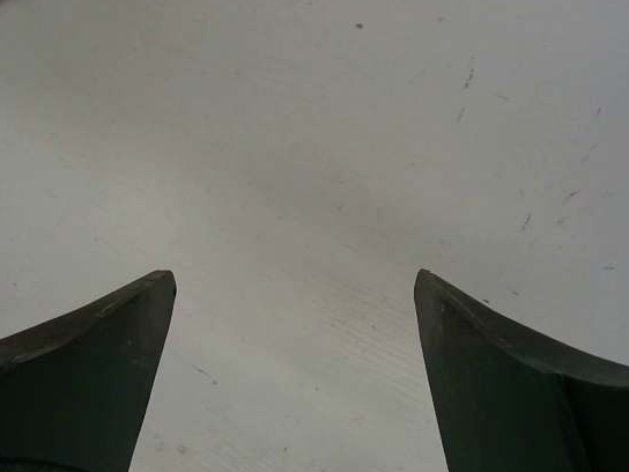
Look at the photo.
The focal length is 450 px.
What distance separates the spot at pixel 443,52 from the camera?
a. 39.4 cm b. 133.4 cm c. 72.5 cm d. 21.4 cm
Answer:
a. 39.4 cm
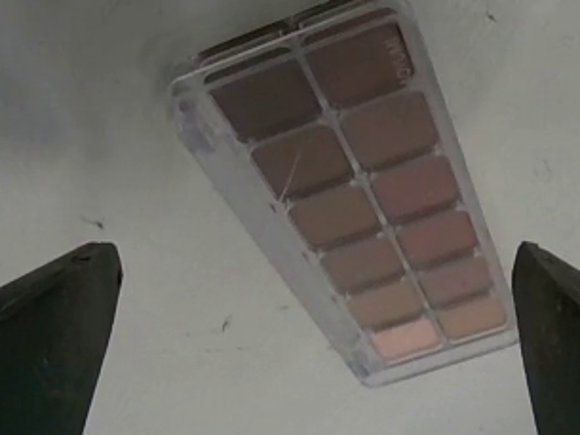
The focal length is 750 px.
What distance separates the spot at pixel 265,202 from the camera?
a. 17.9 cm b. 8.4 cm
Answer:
a. 17.9 cm
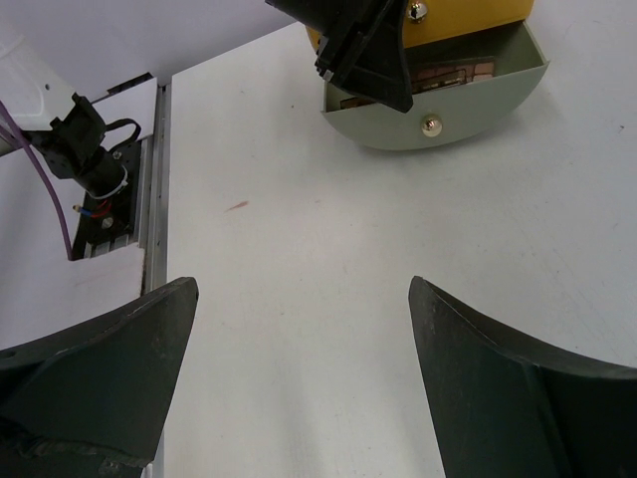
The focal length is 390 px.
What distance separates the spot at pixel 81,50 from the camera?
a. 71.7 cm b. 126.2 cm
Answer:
a. 71.7 cm
